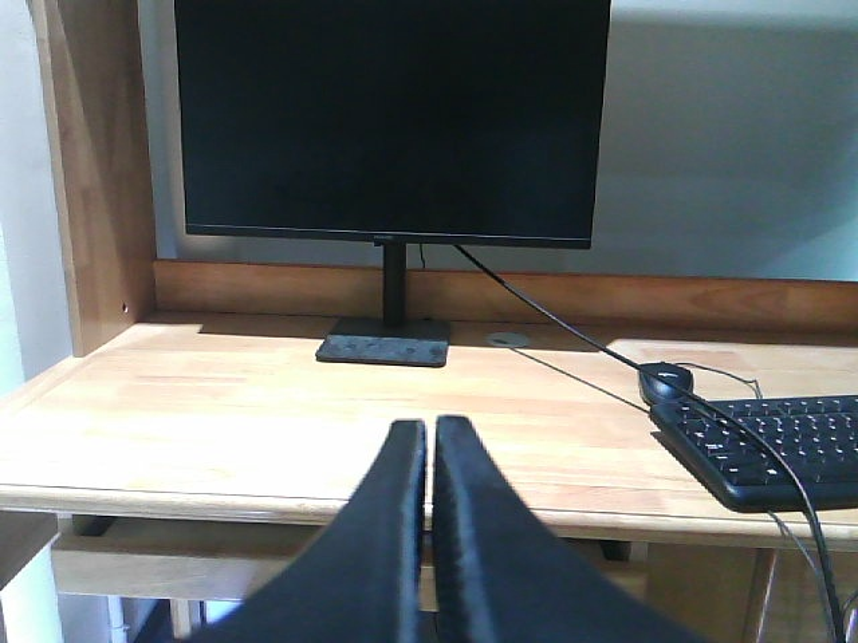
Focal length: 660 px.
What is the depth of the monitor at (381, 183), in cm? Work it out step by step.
Actual size: about 54.9 cm
Opposite edges: (184, 183), (595, 183)
Size in the image = 595 - 184 = 411 px
Depth = focal length * actual size / size in the image = 660 * 54.9 / 411 = 88.2 cm
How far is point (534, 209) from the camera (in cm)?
88.9
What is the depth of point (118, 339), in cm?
91.9
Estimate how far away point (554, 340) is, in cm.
97.9
